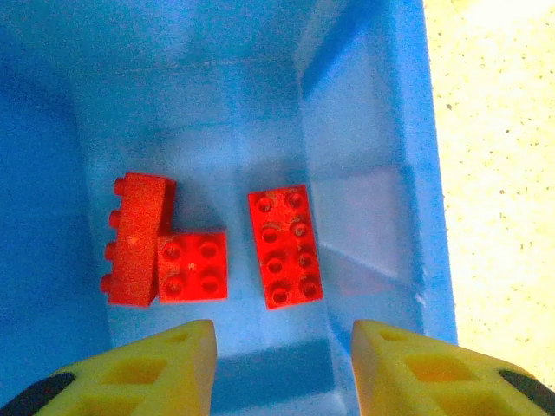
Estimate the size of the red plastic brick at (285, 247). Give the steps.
Physical size ≈ 6.2 cm
Endpoints: (276, 189), (295, 303)
Size in the image = sqrt((295 - 276)^2 + (303 - 189)^2) = 116 px
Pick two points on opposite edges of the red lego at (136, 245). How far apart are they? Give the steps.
Physical size ≈ 6.2 cm
Endpoints: (128, 304), (146, 175)
Size in the image = sqrt((146 - 128)^2 + (304 - 175)^2) = 130 px
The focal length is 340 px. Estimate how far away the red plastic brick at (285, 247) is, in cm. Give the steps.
Depth = focal length * physical size / size in the image = 340 * 6.2 / 116 = 18.2 cm
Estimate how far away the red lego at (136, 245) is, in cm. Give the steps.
Depth = focal length * physical size / size in the image = 340 * 6.2 / 130 = 16.2 cm
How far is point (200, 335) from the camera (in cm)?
7.9
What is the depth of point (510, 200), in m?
0.22
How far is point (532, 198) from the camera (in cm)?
22.3
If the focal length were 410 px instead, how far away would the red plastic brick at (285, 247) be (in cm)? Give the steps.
Depth = focal length * physical size / size in the image = 410 * 6.2 / 116 = 21.9 cm
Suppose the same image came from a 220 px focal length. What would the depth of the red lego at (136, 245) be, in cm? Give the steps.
Depth = focal length * physical size / size in the image = 220 * 6.2 / 130 = 10.5 cm
